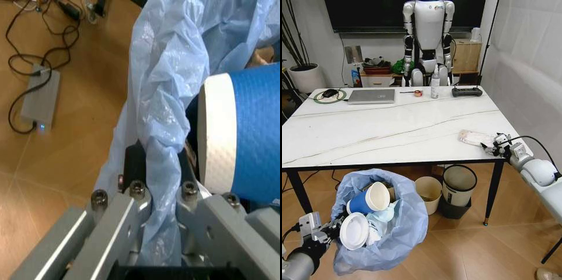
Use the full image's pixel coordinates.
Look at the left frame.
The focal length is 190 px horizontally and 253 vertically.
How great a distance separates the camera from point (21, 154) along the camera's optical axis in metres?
0.83

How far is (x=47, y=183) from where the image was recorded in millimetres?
837

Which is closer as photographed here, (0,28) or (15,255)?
(15,255)

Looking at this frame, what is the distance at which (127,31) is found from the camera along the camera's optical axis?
1486 millimetres

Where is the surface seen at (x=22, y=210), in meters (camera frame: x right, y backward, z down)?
(-0.474, -0.762, 0.214)

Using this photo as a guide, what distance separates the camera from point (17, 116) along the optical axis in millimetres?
878

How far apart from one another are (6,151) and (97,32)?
83.8 cm

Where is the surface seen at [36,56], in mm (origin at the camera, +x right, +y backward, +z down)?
(-570, -1038, -343)

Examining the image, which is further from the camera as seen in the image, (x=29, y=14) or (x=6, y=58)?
(x=29, y=14)

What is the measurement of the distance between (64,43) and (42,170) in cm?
63.3

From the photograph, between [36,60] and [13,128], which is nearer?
[13,128]

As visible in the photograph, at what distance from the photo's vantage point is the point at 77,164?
3.035 feet

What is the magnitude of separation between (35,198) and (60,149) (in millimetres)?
202

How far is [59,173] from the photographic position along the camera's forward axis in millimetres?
873

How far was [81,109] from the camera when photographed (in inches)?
41.28

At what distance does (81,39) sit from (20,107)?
53.2 cm

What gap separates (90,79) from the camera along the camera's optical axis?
1150 mm
